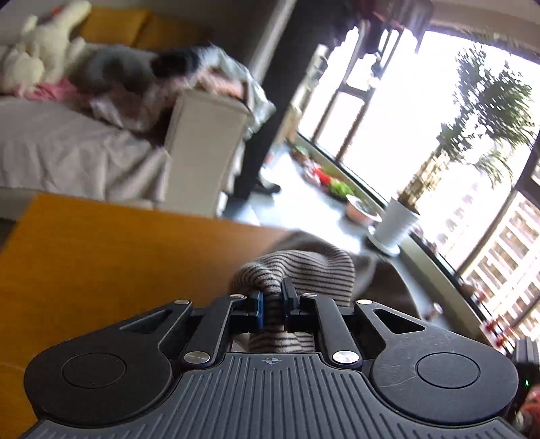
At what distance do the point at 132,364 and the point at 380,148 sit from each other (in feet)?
9.595

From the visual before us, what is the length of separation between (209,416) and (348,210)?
93.32 inches

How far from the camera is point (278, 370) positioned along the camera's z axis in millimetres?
56

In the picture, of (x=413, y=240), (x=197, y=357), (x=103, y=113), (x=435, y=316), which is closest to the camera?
(x=197, y=357)

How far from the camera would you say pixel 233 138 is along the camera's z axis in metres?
0.774

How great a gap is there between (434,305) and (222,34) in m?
2.223

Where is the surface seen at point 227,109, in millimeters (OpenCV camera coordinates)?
(-128, -343, 710)

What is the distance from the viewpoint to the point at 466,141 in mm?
1396

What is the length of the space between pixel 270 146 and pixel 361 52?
198.4 centimetres

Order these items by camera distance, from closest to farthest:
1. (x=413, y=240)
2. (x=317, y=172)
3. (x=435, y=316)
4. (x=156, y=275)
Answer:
(x=156, y=275) → (x=435, y=316) → (x=413, y=240) → (x=317, y=172)

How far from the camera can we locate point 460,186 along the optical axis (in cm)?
163.5

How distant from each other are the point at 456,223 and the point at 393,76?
1.811m

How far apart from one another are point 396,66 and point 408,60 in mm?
179

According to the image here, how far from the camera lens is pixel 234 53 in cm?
107.5

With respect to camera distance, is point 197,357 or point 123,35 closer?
point 197,357

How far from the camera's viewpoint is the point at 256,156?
141.7 centimetres

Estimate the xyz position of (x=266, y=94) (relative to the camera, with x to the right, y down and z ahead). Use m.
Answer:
(-0.019, -0.656, 1.175)

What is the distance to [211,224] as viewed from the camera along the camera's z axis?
1.273 feet

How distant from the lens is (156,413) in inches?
1.51

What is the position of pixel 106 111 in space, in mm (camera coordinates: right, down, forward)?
(-569, -384, 680)

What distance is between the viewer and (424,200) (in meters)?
1.710

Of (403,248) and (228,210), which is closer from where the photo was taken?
(228,210)

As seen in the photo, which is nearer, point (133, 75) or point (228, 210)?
point (133, 75)
